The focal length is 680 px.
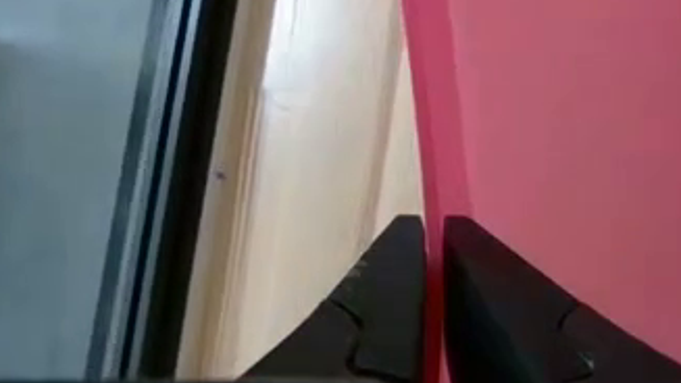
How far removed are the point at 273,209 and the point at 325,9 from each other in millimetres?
75

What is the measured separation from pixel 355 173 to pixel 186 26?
4.24 inches

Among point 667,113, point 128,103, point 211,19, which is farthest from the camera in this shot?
point 128,103

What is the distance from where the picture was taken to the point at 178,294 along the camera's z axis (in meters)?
0.269

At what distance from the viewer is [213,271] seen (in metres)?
0.258

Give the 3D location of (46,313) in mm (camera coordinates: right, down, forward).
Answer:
(-835, 343, 2010)

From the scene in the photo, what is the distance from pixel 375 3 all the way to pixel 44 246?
2040 millimetres

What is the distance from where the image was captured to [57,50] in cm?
212.0

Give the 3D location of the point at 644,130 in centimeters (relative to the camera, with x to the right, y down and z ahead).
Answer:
(7.1, -1.4, 15.3)

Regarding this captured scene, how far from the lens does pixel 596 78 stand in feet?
0.519

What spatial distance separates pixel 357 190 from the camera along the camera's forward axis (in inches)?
8.68

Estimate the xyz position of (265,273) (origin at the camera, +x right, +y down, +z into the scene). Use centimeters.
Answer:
(-2.6, 2.8, 24.1)

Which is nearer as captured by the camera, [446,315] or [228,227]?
[446,315]

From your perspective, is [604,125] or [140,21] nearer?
[604,125]

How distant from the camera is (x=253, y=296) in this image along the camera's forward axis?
24.3cm

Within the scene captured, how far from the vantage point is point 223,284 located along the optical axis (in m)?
0.254

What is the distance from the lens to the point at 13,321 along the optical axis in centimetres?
211.5

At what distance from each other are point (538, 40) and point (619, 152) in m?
0.035

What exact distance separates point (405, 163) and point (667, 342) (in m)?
0.091

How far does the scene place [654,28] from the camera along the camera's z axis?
15.2 cm

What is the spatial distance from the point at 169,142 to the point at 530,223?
157mm

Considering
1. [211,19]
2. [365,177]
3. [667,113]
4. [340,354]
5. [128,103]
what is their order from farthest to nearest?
1. [128,103]
2. [211,19]
3. [365,177]
4. [667,113]
5. [340,354]

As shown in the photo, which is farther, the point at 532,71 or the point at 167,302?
the point at 167,302
